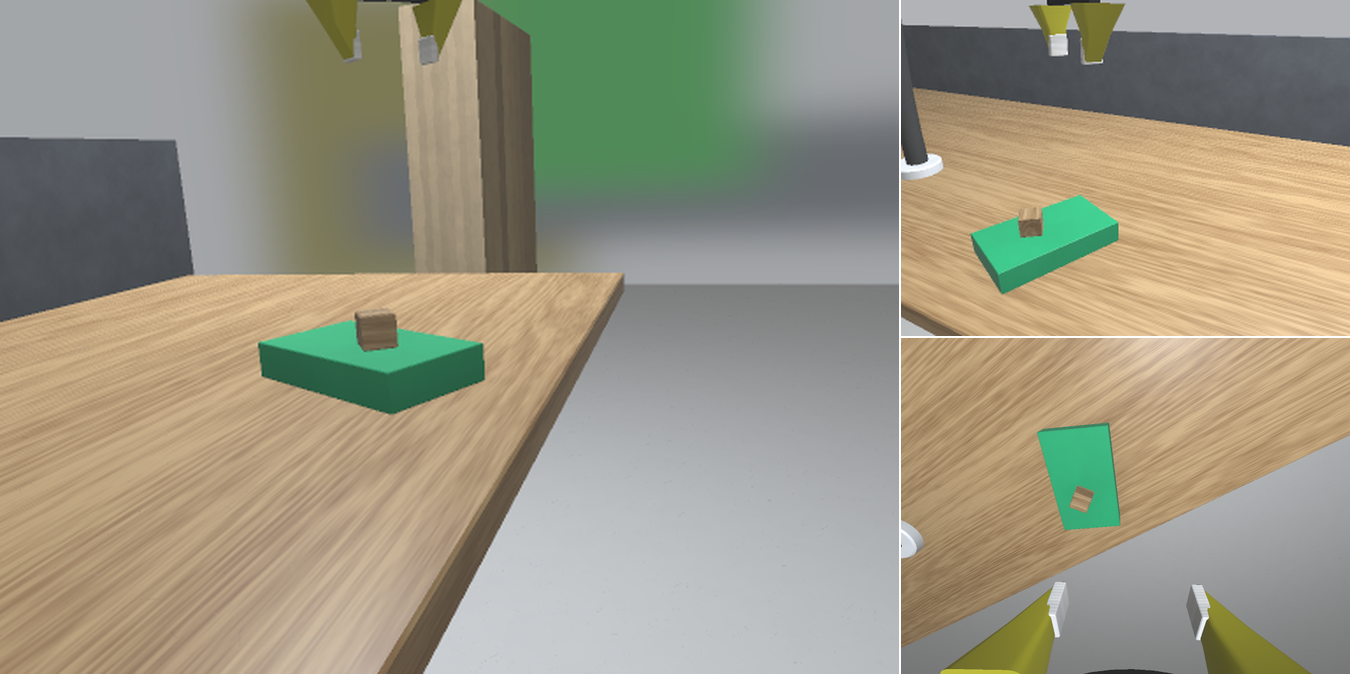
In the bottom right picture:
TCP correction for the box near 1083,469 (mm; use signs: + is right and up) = -70, 5
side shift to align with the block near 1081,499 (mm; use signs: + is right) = -71
